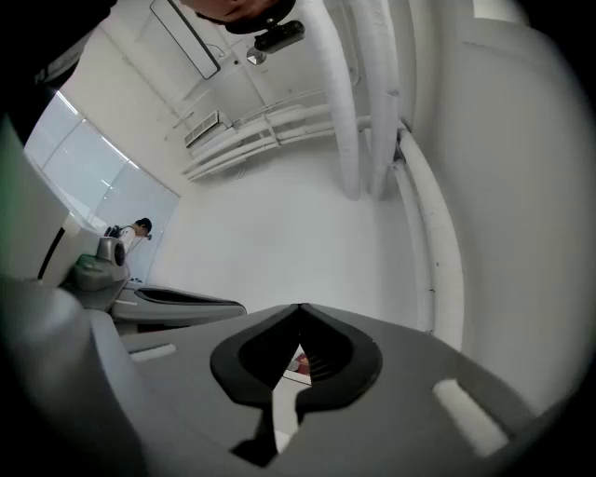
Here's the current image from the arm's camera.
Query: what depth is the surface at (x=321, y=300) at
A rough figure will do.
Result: Looks like 92cm.
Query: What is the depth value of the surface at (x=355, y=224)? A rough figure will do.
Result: Estimated at 106cm.
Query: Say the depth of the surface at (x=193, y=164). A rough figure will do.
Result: 188cm.
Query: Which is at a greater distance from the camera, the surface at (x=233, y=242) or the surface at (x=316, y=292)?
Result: The surface at (x=233, y=242) is the farther one.
